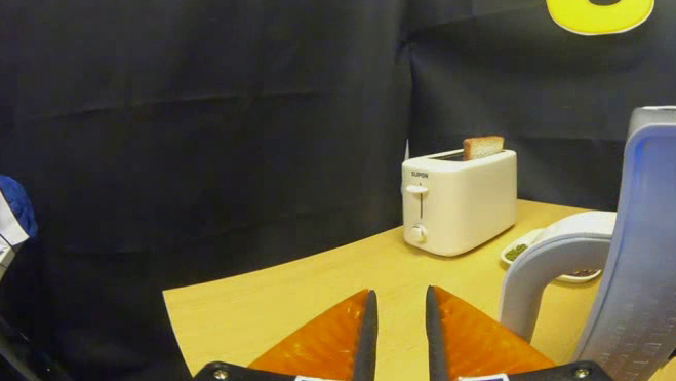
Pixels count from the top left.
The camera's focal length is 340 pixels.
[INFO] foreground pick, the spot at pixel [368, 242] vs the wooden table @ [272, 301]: The wooden table @ [272, 301]
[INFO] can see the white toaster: Yes
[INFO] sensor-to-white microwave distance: White microwave not visible
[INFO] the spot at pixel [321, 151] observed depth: 844 mm
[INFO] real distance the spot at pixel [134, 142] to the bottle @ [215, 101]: Bottle not found
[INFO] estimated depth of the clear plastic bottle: No clear plastic bottle in this image
